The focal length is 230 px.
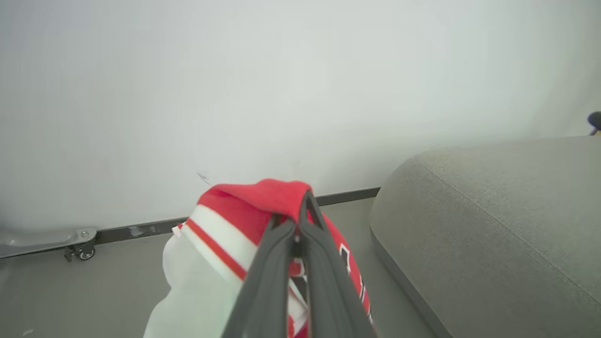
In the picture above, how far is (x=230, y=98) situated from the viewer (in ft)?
1.70

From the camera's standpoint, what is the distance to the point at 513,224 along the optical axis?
33.8 cm

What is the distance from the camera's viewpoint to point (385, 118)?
698mm

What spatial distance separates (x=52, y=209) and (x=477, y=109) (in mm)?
1312

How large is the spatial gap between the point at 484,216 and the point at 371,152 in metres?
0.43

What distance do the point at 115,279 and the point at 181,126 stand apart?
1.332 feet

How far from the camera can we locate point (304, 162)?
27.49 inches

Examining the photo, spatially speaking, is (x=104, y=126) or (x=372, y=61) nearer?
(x=104, y=126)

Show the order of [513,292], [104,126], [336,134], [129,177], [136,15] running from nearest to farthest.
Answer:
[513,292] → [136,15] → [104,126] → [129,177] → [336,134]

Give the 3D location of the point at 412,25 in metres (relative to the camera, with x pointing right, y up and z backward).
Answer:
(0.276, 0.382, -0.546)

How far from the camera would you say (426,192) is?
1.478 feet

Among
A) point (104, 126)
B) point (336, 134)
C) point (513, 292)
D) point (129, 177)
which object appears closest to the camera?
point (513, 292)

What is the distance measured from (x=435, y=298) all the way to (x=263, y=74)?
23.33 inches

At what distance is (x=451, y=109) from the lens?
2.501 feet

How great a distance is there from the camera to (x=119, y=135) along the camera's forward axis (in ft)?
1.58

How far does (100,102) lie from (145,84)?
0.10m

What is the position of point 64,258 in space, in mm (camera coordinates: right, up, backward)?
(-612, -206, -550)

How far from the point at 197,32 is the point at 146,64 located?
118 millimetres

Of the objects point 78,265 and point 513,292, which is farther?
point 78,265

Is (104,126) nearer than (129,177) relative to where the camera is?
Yes

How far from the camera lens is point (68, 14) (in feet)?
1.15

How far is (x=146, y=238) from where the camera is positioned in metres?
0.64

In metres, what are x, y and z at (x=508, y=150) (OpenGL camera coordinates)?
(0.478, 0.065, -0.503)
